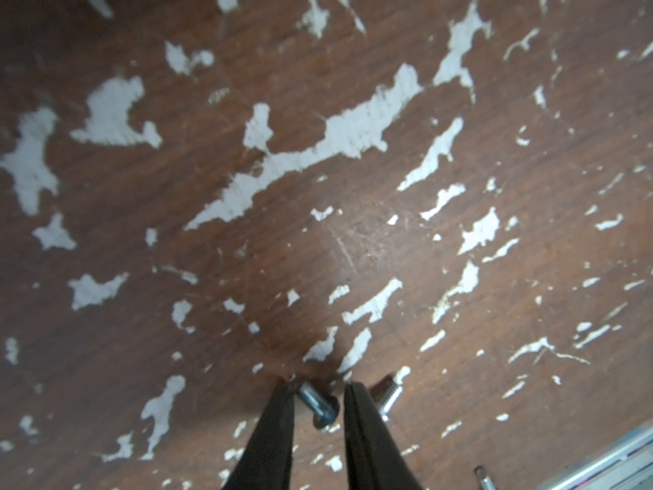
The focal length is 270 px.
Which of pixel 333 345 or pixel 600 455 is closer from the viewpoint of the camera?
pixel 333 345

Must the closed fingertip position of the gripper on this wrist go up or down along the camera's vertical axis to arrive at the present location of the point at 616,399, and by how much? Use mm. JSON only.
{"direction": "down", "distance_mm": 28}

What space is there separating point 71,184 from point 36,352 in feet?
0.146

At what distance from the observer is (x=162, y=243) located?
0.068 meters

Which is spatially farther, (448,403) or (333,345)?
(448,403)

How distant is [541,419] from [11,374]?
0.691ft

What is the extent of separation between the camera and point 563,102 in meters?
0.083

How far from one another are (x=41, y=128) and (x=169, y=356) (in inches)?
2.36

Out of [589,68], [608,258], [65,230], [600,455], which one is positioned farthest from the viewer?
[600,455]

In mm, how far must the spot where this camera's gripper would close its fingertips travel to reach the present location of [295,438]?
22

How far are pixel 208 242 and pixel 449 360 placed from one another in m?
0.097

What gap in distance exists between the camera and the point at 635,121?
0.092 metres

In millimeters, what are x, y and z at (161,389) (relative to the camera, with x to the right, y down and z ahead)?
(-50, 41, 82)

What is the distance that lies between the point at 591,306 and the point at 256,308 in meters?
0.138

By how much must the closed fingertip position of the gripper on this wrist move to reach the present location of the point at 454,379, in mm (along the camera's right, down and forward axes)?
(55, 1, 19)

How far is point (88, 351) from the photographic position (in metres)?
0.072

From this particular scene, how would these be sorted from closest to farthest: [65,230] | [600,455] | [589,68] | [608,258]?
[65,230]
[589,68]
[608,258]
[600,455]

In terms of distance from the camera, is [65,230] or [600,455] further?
[600,455]

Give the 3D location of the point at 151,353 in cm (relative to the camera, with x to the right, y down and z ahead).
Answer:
(-5.0, 2.9, 7.7)

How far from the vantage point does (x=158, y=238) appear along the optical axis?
2.63 inches

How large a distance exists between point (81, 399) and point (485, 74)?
0.140 metres

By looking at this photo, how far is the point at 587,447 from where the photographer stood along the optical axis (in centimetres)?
16.7

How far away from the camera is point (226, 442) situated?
9.5cm

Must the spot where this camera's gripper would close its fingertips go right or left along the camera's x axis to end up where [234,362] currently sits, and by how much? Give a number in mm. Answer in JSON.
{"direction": "left", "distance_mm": 25}

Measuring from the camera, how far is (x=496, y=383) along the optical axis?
12.3cm

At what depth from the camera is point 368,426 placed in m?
0.073

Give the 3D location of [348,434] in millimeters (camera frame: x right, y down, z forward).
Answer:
(7, 57, 90)
